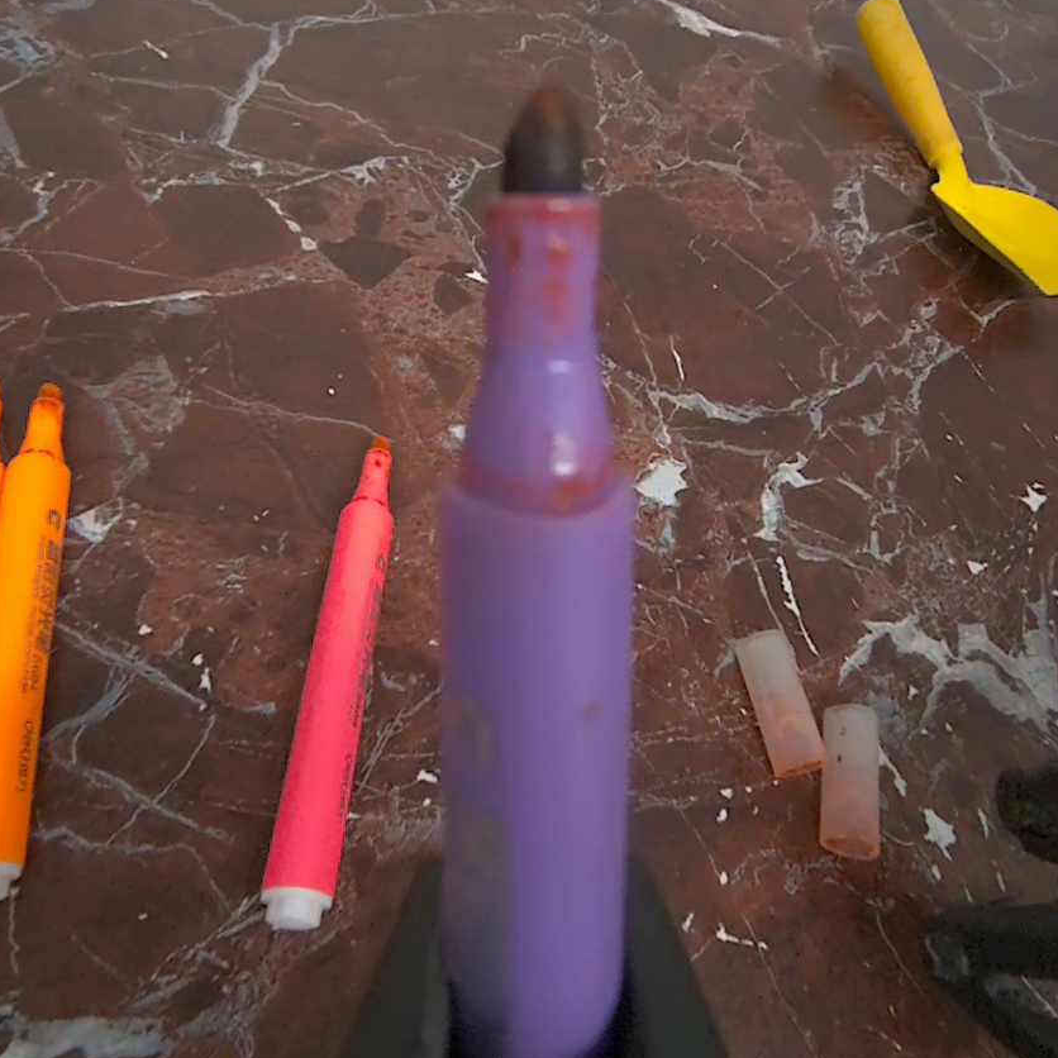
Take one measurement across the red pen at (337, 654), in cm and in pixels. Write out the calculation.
True size ≈ 11.8 cm
Opposite edges: (292, 931), (373, 444)
Size in pixels = √((373 - 292)² + (931 - 444)²) = 494 px
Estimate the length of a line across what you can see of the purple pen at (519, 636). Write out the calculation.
True size ≈ 1.3 cm
Opposite edges: (442, 636), (630, 636)
Size in pixels = 630 - 442 = 188 px
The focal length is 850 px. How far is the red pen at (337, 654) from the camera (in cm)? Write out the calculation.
Distance = focal length × true size / size in pixels = 850 × 11.8 / 494 = 20.3 cm
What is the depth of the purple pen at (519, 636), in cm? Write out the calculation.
Distance = focal length × true size / size in pixels = 850 × 1.3 / 188 = 5.9 cm
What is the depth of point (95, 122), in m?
0.312
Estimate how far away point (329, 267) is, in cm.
30.2
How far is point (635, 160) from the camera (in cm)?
38.6
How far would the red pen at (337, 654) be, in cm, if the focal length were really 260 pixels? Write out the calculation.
Distance = focal length × true size / size in pixels = 260 × 11.8 / 494 = 6.2 cm
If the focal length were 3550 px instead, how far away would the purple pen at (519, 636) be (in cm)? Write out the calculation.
Distance = focal length × true size / size in pixels = 3550 × 1.3 / 188 = 24.5 cm
